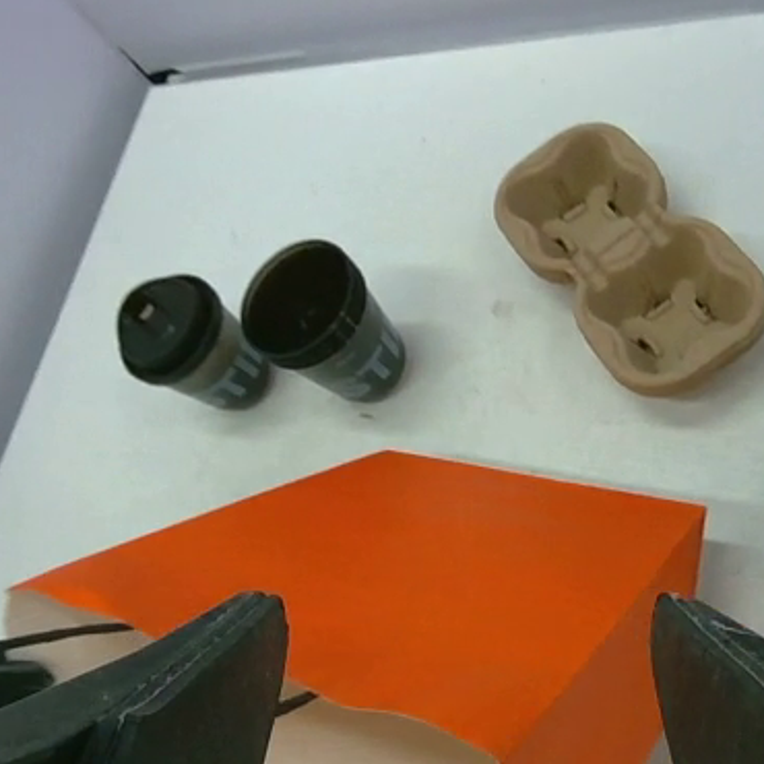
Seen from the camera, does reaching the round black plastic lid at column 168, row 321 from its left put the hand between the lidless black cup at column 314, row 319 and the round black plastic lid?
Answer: No.
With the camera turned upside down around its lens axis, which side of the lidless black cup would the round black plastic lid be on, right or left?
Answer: Right.
